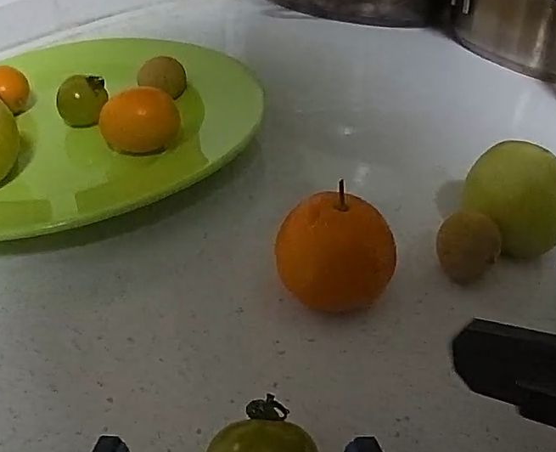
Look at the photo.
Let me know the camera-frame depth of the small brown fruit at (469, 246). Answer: I'd estimate 184 millimetres.
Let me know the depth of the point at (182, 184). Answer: I'd estimate 200 millimetres.
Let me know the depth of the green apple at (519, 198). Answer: I'd estimate 191 millimetres.
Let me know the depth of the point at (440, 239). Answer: I'd estimate 191 millimetres.
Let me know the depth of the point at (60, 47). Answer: I'd estimate 333 millimetres.
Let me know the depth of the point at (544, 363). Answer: I'd estimate 98 millimetres.
